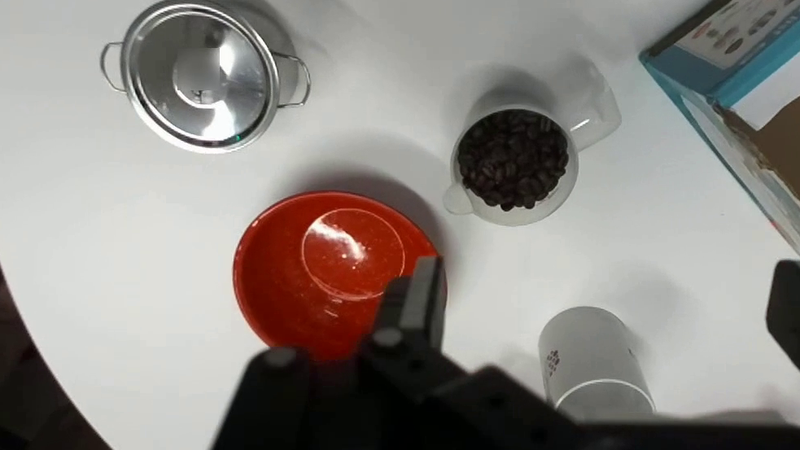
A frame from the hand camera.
Q1. If air were blown at the handle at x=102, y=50 from the outside inward toward the photo's middle, which way would the handle be pushed, right or left?
[A] right [B] left
A1. A

Q2. Hit the handle from its right side, as seen in the image: would it move toward the picture's middle?
[A] no [B] yes
A2. A

